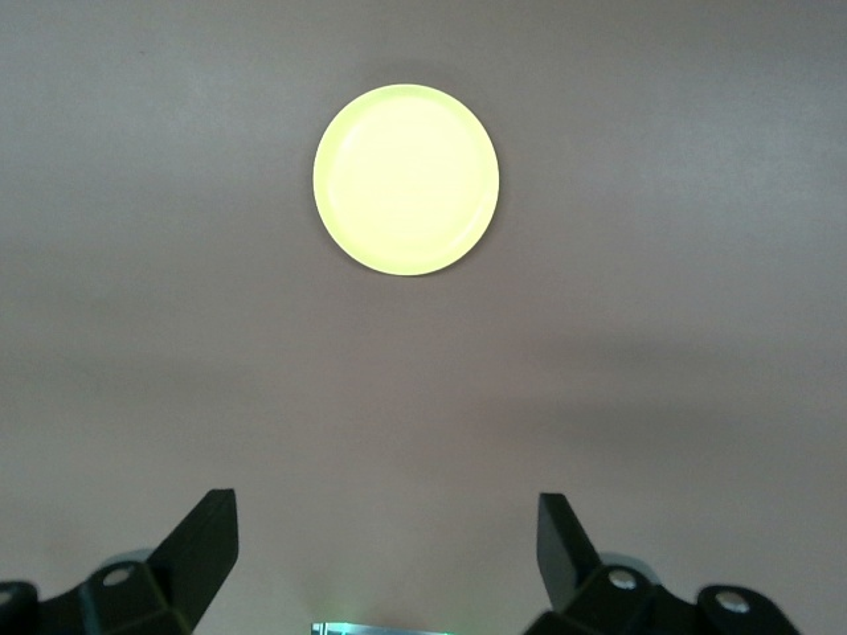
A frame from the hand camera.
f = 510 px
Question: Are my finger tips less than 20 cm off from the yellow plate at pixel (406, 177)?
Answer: no

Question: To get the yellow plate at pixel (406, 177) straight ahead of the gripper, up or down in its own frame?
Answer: up

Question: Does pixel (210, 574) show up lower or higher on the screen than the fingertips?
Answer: lower

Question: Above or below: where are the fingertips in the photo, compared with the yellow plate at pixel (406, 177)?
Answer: below

